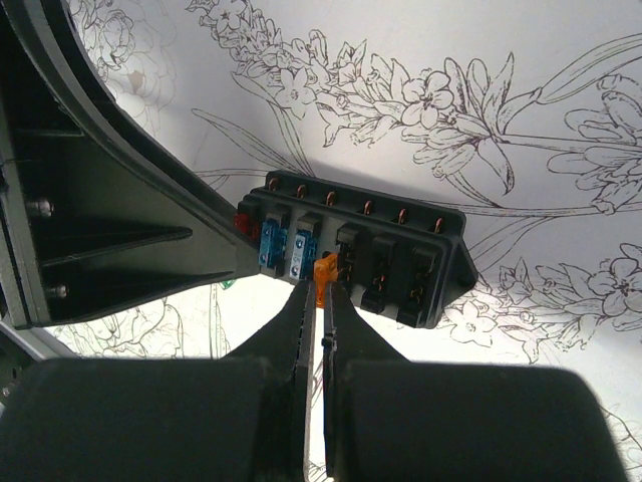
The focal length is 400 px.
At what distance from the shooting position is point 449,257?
0.147 metres

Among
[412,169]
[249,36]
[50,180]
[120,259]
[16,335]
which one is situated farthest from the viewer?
[16,335]

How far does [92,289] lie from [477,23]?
17.2cm

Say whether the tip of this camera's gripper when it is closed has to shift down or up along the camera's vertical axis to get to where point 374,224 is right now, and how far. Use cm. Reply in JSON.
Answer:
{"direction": "up", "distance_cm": 2.5}

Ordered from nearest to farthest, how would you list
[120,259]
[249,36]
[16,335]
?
1. [120,259]
2. [249,36]
3. [16,335]

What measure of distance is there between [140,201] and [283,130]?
0.258 ft

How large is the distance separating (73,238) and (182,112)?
108 mm

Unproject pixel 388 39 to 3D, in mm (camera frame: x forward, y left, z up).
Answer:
(160, -26, 83)

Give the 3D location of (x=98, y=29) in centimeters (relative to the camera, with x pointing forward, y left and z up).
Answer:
(23.1, 13.3, 12.6)

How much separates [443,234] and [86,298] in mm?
134

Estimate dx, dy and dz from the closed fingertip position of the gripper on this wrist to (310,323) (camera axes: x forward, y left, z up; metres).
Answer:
(-0.047, -0.002, -0.003)

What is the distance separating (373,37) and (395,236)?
84mm

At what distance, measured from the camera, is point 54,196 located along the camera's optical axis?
12.7 centimetres

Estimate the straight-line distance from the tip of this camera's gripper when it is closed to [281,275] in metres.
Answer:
0.028

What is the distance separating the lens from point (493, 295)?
0.537 feet

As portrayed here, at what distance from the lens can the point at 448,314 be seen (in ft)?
0.572

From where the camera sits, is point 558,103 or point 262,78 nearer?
point 558,103

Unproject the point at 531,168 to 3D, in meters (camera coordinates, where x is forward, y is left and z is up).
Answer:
(0.147, -0.078, 0.028)

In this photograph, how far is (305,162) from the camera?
18.9 cm

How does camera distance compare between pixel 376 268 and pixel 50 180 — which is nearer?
pixel 50 180

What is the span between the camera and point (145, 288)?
0.496 ft

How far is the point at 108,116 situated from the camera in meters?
0.156

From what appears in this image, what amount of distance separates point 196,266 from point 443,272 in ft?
0.321

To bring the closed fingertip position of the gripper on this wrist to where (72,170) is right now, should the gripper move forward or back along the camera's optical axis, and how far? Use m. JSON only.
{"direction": "back", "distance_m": 0.023}

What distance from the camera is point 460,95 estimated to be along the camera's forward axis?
0.153 metres

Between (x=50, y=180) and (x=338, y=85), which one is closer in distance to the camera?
(x=50, y=180)

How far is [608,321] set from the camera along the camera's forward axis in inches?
5.79
